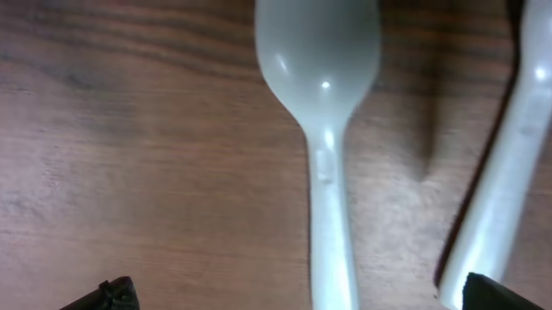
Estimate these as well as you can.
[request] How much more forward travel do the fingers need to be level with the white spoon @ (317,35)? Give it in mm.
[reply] 20 mm.
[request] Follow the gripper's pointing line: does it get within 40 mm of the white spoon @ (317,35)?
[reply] No.
